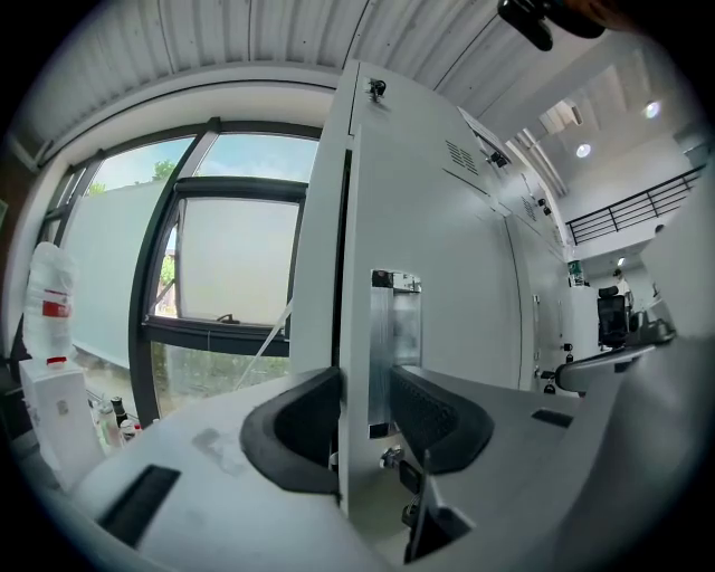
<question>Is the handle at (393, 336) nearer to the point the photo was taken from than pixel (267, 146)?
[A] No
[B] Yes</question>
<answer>[B] Yes</answer>
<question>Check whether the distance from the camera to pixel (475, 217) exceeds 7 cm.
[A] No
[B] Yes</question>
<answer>[B] Yes</answer>
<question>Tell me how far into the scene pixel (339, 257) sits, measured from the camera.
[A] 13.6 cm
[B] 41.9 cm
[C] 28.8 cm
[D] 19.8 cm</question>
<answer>[A] 13.6 cm</answer>
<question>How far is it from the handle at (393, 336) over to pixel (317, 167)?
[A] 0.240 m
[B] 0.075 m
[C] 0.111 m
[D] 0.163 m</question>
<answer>[D] 0.163 m</answer>
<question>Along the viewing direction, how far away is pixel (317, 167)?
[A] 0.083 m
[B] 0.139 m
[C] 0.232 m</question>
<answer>[B] 0.139 m</answer>
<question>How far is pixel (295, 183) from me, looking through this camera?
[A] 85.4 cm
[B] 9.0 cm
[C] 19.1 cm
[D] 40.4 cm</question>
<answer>[A] 85.4 cm</answer>
